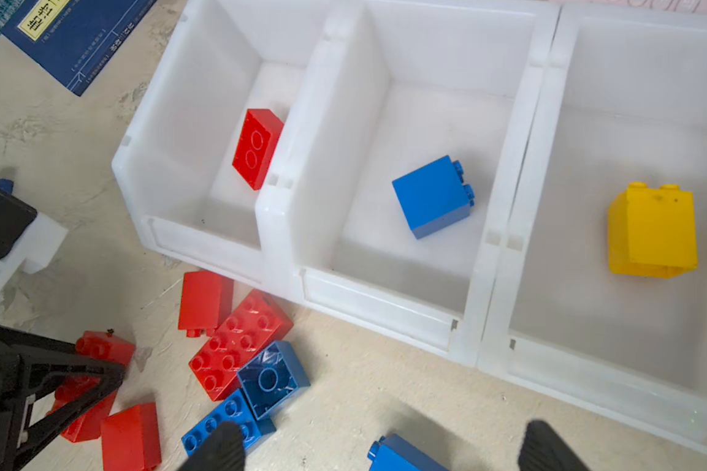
To push the small blue plastic brick at <403, 468> closer to the yellow lego at <652, 215>, which way in the camera image should the gripper shove it, left or right?
Right.

To put a marker next to the small blue plastic brick at <403, 468> on the side farthest from the yellow lego at <652, 215>, should it go on the left or right of the small blue plastic brick at <403, 468> in the photo?
Left.

